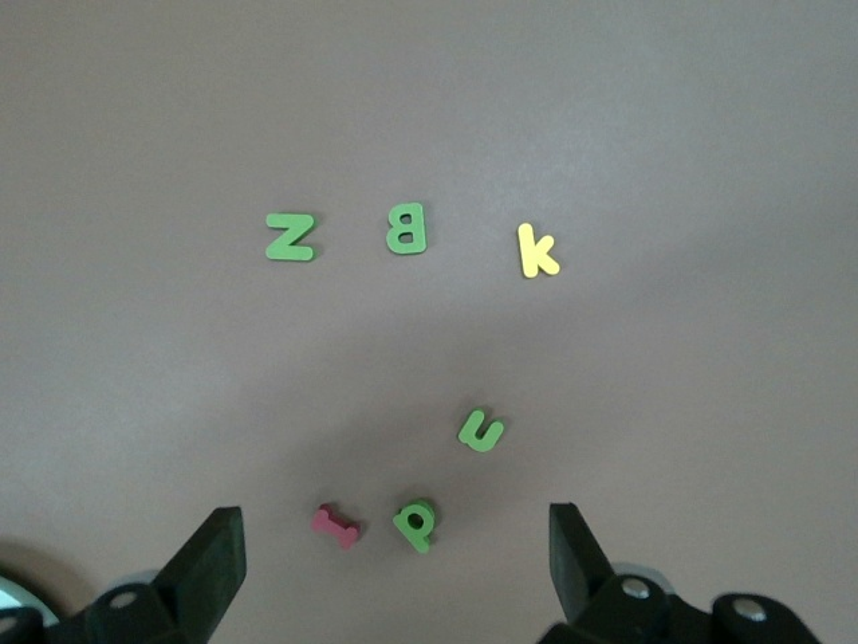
The lateral and vertical move bringing the gripper in line with the green letter located at (412, 211) is 0 millimeters right and 111 millimeters up.
Measured along the approach axis, the fingertips are short of the green letter located at (412, 211) by 176 millimeters.
